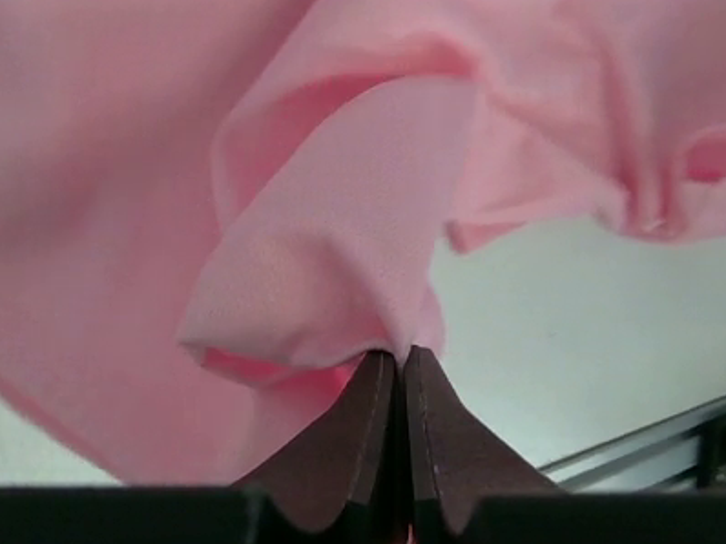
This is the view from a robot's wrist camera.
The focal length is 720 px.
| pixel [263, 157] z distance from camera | 9.8 inches |
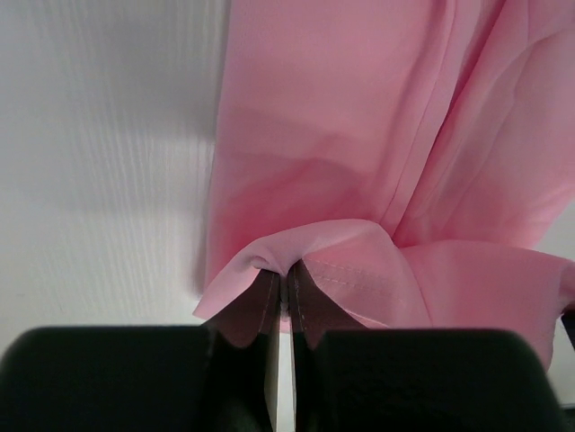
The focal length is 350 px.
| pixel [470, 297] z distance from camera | 7.0 inches |
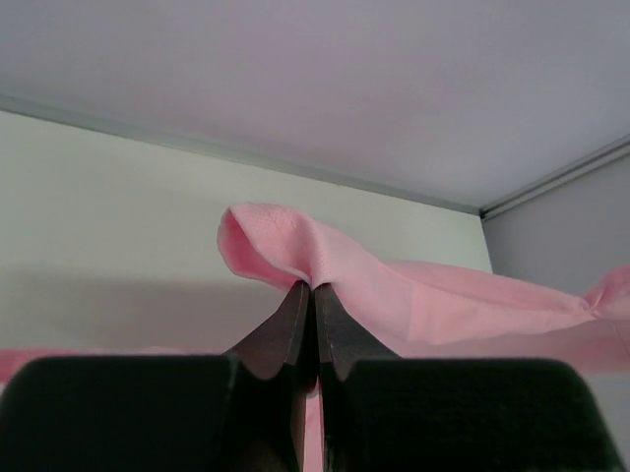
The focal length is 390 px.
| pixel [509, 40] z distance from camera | 19.3 inches |
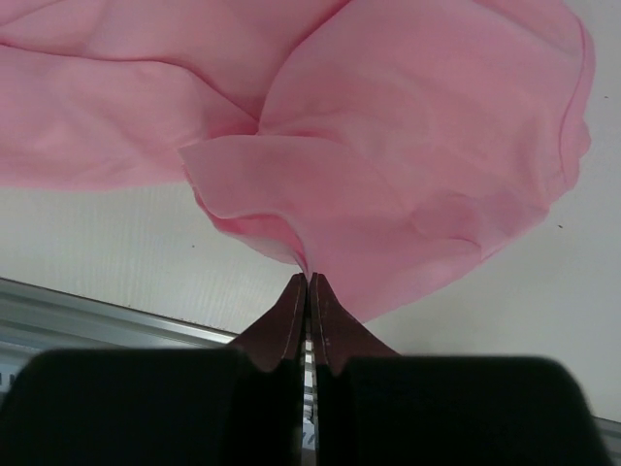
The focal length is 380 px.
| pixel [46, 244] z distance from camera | 11.5 inches |
